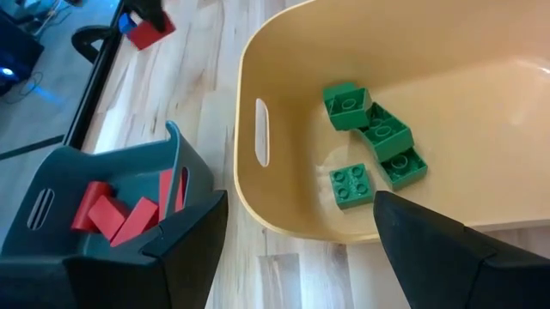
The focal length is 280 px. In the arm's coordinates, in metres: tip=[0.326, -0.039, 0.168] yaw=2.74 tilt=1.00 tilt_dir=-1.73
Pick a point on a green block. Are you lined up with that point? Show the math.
Green block: pixel (352, 189)
Going straight down, the gripper lands at: (357, 280)
Gap right in the image ≈ 0.010 m
Gap up in the image ≈ 0.071 m
Image right, in the arm's axes = (cos(yaw), sin(yaw)) = (cos(2.74), sin(2.74)) = (-0.920, 0.391)
Image up, in the arm's axes = (-sin(yaw), cos(yaw)) = (-0.391, -0.920)
Move = gap right * image right + gap up * image up = 0.010 * (-0.920, 0.391) + 0.071 * (-0.391, -0.920) = (-0.037, -0.061) m
Goal = tip + move = (0.326, -0.039) + (-0.037, -0.061) = (0.289, -0.100) m
Distance to move = sqrt((-0.037)^2 + (-0.061)^2) = 0.071 m
Lined up (within 0.02 m)? 0.071 >= 0.02, so no
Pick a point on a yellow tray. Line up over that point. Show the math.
Yellow tray: pixel (445, 57)
Going straight down, the gripper lands at: (357, 280)
Gap right in the image ≈ 0.120 m
Gap up in the image ≈ 0.183 m
Image right, in the arm's axes = (cos(yaw), sin(yaw)) = (cos(2.74), sin(2.74)) = (-0.920, 0.391)
Image up, in the arm's axes = (-sin(yaw), cos(yaw)) = (-0.391, -0.920)
Move = gap right * image right + gap up * image up = 0.120 * (-0.920, 0.391) + 0.183 * (-0.391, -0.920) = (-0.182, -0.121) m
Goal = tip + move = (0.326, -0.039) + (-0.182, -0.121) = (0.144, -0.160) m
Distance to move = sqrt((-0.182)^2 + (-0.121)^2) = 0.219 m
Lined up before moving (within 0.02 m)? 0.219 >= 0.02, so no
